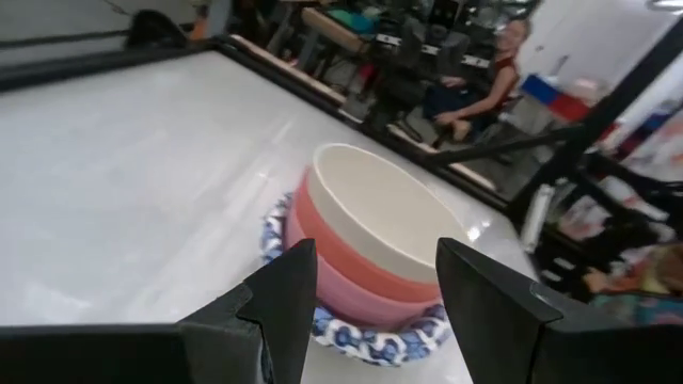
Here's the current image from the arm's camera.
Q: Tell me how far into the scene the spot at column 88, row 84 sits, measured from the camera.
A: Roughly 15.7 in from the viewpoint.
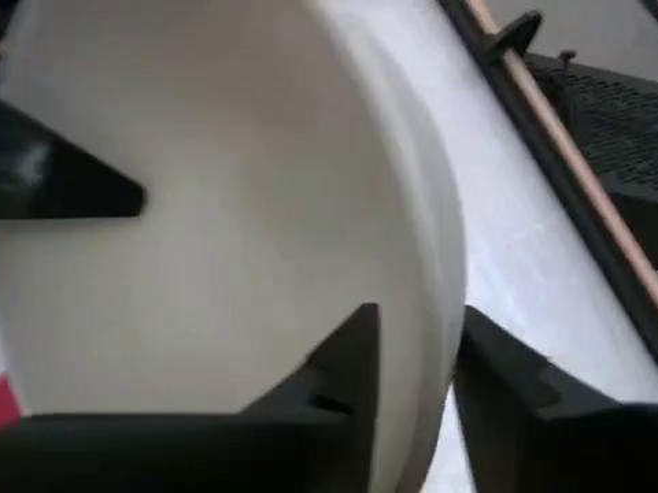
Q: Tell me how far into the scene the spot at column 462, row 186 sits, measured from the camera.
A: Roughly 16.0 in from the viewpoint.
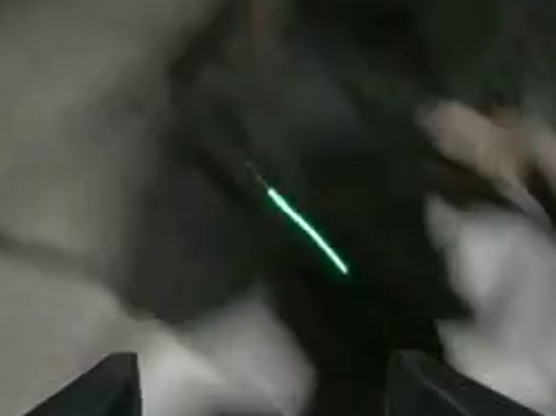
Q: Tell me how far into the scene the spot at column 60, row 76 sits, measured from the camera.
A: Roughly 118.2 in from the viewpoint.
